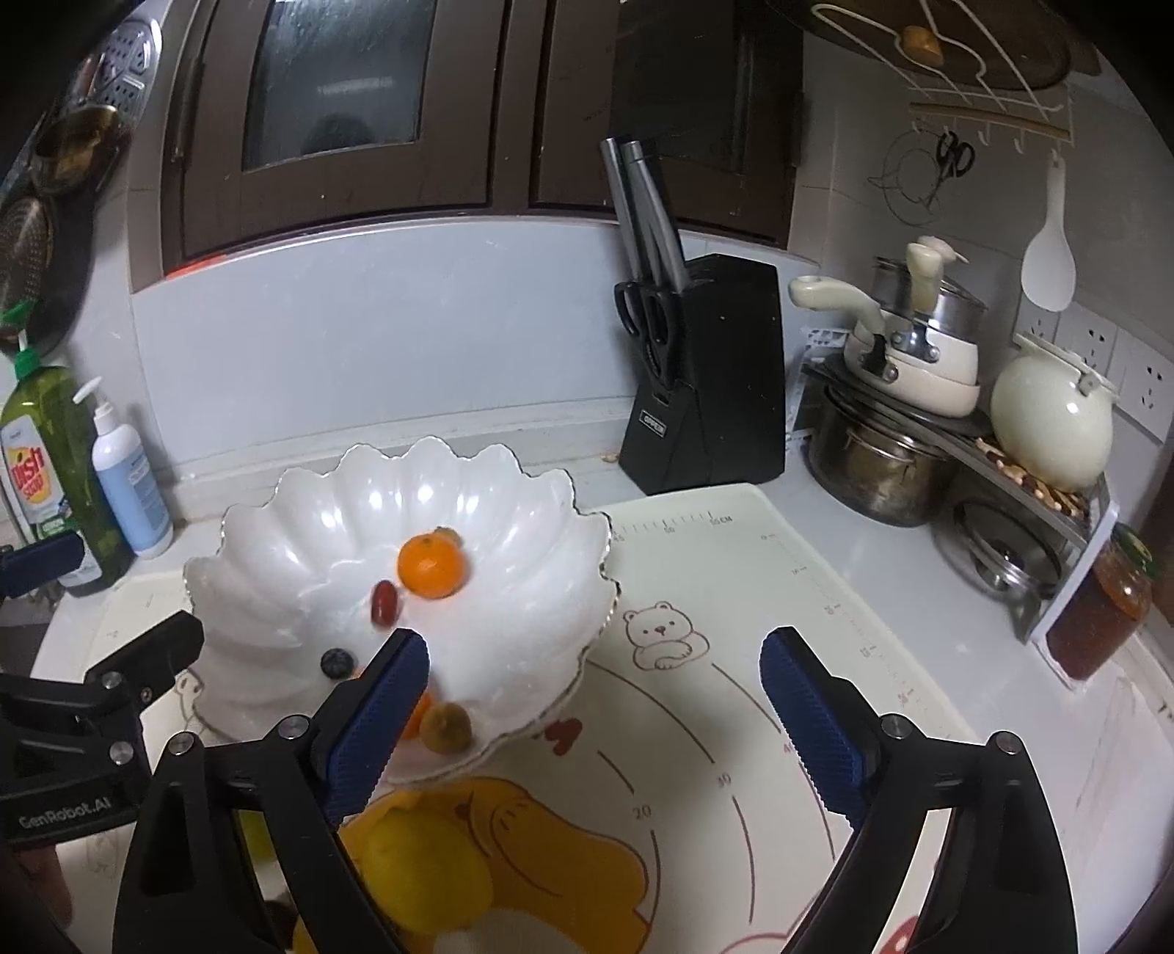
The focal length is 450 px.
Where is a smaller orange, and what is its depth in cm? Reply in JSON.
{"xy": [434, 568], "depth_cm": 28.1}
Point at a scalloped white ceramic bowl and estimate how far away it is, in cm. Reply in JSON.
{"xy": [283, 594], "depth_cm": 27.1}
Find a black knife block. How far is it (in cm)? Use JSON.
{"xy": [719, 425], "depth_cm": 39.9}
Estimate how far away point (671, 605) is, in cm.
32.1
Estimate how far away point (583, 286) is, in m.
0.40
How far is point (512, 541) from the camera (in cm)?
33.2
